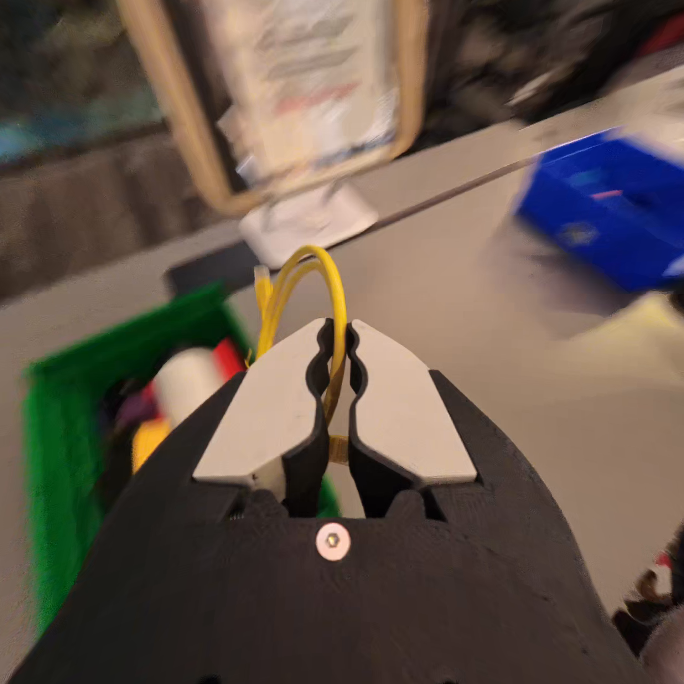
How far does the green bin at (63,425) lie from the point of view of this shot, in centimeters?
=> around 30.1 cm
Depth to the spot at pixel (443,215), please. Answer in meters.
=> around 0.587 m
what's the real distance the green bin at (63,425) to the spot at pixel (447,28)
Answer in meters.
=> around 2.882 m
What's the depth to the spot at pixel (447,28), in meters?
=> around 1.908 m
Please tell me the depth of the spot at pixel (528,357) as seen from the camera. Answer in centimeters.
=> around 42.1 cm
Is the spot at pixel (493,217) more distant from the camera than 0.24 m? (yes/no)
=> yes
